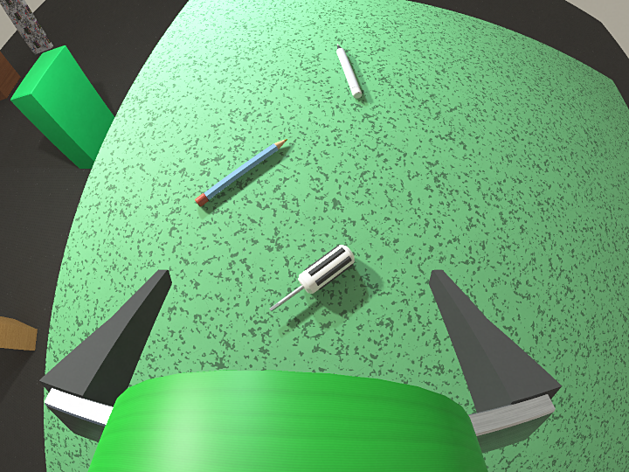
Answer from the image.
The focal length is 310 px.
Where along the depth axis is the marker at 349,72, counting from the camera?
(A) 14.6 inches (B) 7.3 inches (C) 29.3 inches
A
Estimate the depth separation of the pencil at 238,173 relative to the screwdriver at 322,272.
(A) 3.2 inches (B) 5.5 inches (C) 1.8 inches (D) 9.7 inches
C
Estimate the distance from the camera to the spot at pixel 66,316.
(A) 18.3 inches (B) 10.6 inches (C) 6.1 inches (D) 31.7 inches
B
